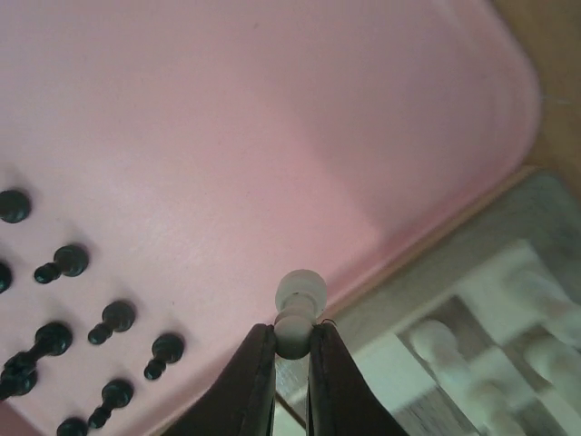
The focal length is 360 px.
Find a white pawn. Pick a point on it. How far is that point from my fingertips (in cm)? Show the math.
Where the fingertips would meet: at (294, 343), depth ~ 9.5 cm
White pawn: at (434, 342), depth ~ 14.7 cm
Ahead = object depth - fingertip depth = 14.7 - 9.5 = 5.2 cm
Right of the fingertips ~ 5.9 cm
Down from the fingertips ~ 1.8 cm
Total distance = sqrt(ahead**2 + right**2 + down**2) = sqrt(5.2**2 + 5.9**2 + 1.8**2) = 8.1 cm
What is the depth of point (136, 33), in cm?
14.9
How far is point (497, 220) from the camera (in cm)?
13.6
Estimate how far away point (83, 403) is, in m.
0.192
